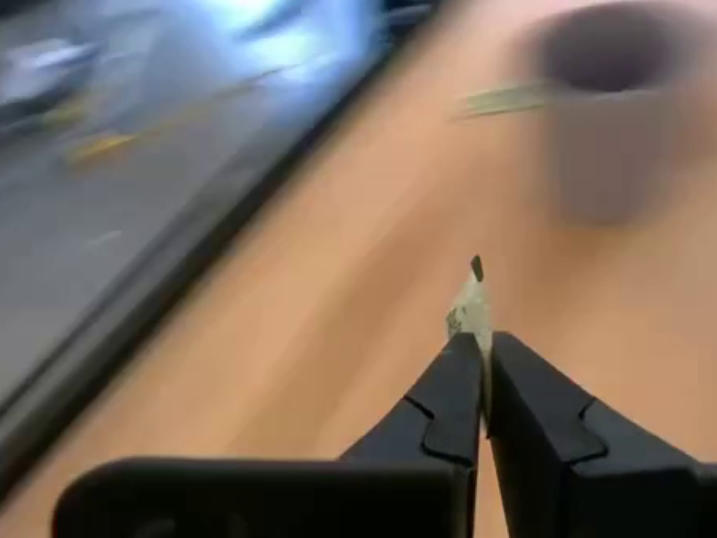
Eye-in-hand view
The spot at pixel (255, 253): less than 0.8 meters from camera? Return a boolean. true
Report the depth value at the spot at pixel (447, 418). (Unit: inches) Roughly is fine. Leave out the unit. 3
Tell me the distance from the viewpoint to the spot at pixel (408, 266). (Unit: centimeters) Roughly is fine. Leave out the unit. 33
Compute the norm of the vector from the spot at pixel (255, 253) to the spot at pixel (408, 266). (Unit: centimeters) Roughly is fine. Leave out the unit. 12
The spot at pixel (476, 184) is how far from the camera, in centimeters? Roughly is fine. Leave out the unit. 36
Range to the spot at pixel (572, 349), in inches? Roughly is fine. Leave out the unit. 10
